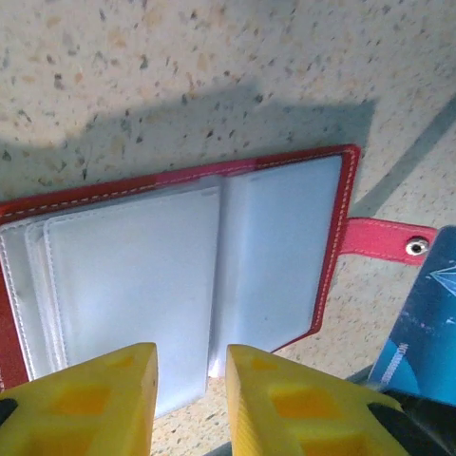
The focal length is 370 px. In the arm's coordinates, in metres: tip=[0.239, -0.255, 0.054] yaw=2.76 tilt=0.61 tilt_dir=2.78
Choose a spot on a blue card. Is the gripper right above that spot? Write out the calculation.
Blue card: pixel (447, 323)
Where the gripper would land: (129, 294)
Offset right in the image ~ 0.091 m
Offset up in the image ~ -0.014 m
Image right, in the arm's axes = (cos(yaw), sin(yaw)) = (cos(2.76), sin(2.76)) = (-0.928, 0.372)
Image up, in the arm's axes = (-sin(yaw), cos(yaw)) = (-0.372, -0.928)
Move = offset right * image right + offset up * image up = 0.091 * (-0.928, 0.372) + (-0.014) * (-0.372, -0.928) = (-0.079, 0.047) m
New position = tip + move = (0.239, -0.255) + (-0.079, 0.047) = (0.160, -0.208) m
Distance to move = sqrt((-0.079)**2 + 0.047**2) = 0.092 m
Lined up (within 0.02 m)? 0.092 >= 0.02, so no
